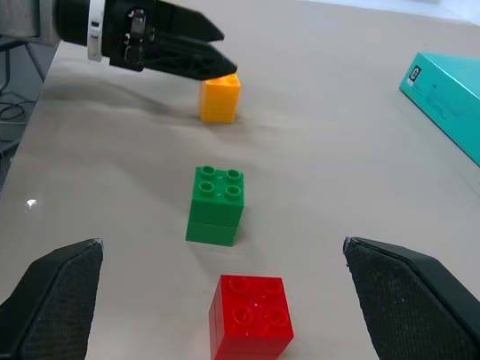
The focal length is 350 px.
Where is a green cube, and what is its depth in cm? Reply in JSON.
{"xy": [217, 204], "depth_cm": 20.6}
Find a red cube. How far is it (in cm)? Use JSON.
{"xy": [251, 319], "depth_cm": 15.2}
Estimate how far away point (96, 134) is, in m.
0.284
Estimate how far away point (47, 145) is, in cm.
26.9
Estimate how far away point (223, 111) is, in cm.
31.3
